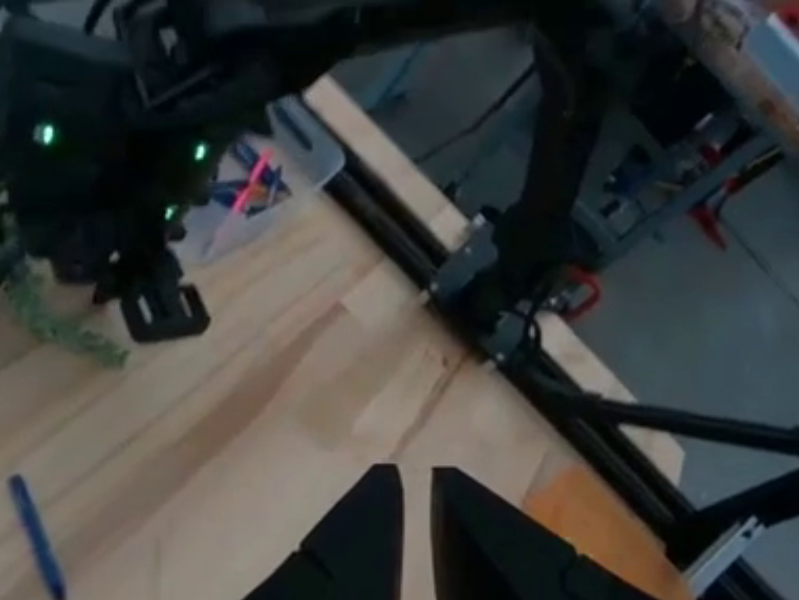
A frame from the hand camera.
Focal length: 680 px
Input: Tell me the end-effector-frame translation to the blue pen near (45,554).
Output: Left 20.7 cm, down 18.9 cm, forward 26.3 cm.
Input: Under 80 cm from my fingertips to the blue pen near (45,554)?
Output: Yep.
